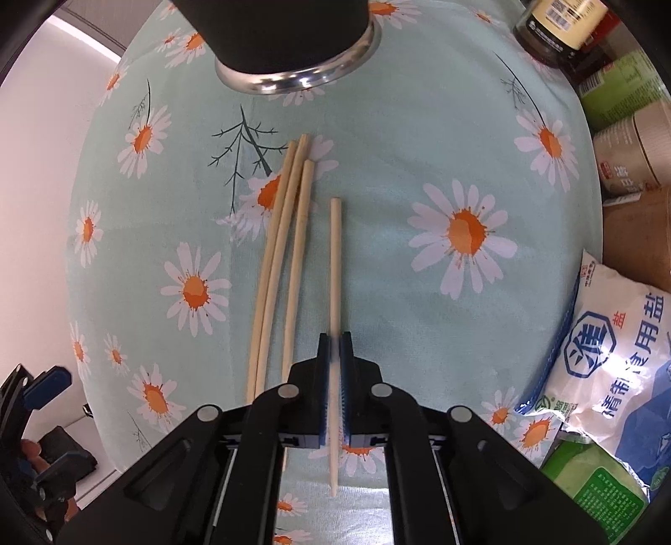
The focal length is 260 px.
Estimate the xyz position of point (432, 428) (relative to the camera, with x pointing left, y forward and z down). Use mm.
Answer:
(-32, 68, 48)

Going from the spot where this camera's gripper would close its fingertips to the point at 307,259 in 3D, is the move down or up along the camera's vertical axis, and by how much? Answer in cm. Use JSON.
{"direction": "up", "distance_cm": 4.6}

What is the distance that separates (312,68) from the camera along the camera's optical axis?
0.112 meters

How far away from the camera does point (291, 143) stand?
0.402 feet

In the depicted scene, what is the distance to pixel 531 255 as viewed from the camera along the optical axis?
11.3 centimetres

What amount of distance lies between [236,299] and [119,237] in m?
0.117

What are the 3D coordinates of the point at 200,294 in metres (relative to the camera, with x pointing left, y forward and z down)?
(0.077, 0.136, 0.010)

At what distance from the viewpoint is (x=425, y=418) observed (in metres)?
0.071

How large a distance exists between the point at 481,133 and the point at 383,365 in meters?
0.141

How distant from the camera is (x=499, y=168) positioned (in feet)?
0.366

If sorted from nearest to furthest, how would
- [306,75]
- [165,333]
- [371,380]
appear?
1. [371,380]
2. [306,75]
3. [165,333]

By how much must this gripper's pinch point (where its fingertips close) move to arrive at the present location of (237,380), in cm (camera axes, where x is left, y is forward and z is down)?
(5.8, 0.8, 2.5)

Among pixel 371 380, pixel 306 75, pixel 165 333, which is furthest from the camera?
pixel 165 333

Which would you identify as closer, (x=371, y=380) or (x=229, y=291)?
(x=371, y=380)

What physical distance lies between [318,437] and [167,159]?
7.10 inches

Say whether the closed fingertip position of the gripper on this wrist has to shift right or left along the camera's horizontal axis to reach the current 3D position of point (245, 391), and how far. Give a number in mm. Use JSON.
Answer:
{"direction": "left", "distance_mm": 54}

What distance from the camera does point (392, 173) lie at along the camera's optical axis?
120 millimetres

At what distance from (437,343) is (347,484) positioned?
0.117m

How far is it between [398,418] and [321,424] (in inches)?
0.90

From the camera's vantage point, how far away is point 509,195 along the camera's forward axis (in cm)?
11.2

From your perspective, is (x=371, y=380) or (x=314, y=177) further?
(x=314, y=177)

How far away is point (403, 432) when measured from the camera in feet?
0.198

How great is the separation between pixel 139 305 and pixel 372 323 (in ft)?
0.519

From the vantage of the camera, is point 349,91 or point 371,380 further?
point 349,91

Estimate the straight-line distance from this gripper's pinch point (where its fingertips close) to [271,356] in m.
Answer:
0.036

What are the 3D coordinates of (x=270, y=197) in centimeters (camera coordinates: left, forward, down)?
(3.3, 12.8, -4.2)

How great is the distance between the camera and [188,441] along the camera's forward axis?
0.053 metres
